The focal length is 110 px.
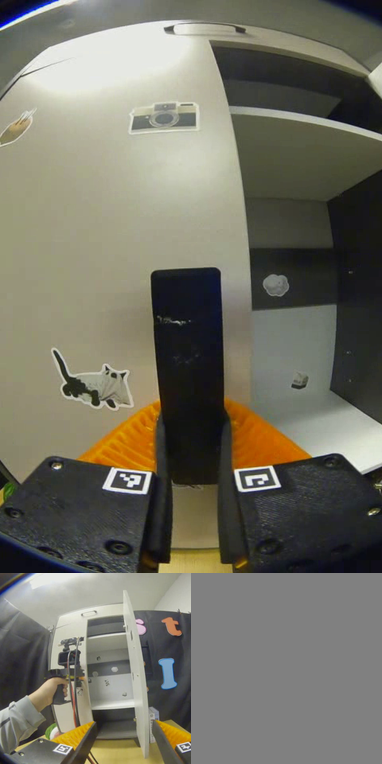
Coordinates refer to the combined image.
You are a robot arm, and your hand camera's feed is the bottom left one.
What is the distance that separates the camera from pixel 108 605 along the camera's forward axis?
0.632 m

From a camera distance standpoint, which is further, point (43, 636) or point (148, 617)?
point (43, 636)

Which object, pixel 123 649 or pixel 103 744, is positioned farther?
pixel 123 649

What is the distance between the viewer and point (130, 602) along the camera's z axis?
0.306m

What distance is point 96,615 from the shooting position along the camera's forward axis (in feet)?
2.054

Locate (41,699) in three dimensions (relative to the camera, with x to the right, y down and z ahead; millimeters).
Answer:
(-162, 90, 263)

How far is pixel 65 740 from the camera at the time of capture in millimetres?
86

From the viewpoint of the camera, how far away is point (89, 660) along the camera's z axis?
2.941 feet

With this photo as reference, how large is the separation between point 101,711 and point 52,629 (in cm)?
132.0

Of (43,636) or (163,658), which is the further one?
(43,636)

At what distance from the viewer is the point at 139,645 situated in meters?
0.264

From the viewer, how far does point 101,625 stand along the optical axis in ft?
2.327

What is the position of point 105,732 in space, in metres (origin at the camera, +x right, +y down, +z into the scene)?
(0.037, 0.471, 0.570)

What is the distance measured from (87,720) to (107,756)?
0.264 m

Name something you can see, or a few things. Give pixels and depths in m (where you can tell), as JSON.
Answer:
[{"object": "bright light panel", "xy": [61, 573]}, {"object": "shoe cabinet", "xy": [97, 673], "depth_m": 0.862}, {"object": "light wooden tabletop", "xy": [126, 761]}, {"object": "white ceiling", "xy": [110, 582]}, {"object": "small white box", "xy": [151, 715], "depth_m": 0.445}]

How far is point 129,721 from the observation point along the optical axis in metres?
0.690

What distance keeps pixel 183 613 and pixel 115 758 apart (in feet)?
5.298

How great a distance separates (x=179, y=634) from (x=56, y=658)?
1.084 m
